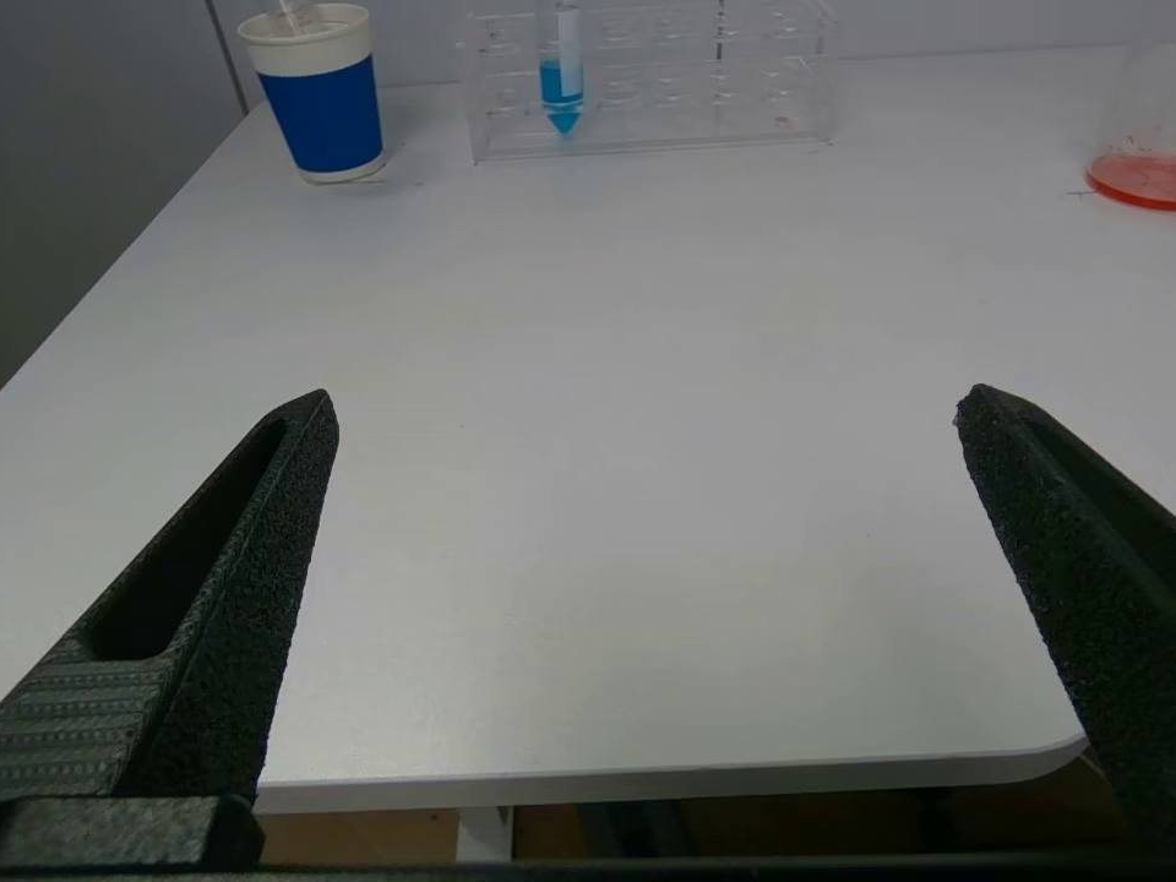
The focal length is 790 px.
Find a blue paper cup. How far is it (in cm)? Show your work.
Position in the image: (311, 65)
Edges: (271, 104), (374, 83)
Span in the image = sqrt((374 - 271)**2 + (104 - 83)**2) = 105 px
Real span ~ 6.5 cm
Distance = focal length * real span / span in the image = 790 * 6.5 / 105 = 48.9 cm
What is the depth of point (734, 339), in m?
0.360
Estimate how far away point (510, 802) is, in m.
0.221
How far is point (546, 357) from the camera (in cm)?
36.0
